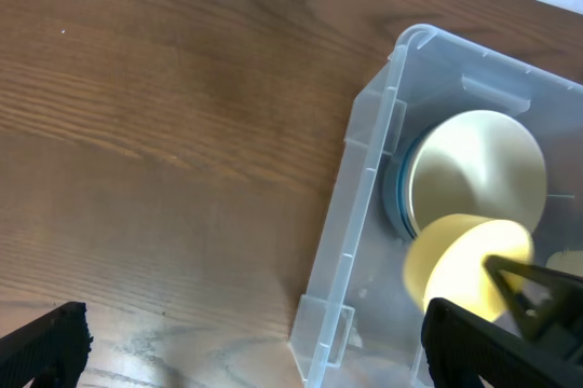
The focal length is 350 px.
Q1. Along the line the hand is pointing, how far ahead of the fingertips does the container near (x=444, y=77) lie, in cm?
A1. approximately 33.8 centimetres

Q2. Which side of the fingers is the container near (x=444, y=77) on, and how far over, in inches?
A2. 8.7 inches to the right

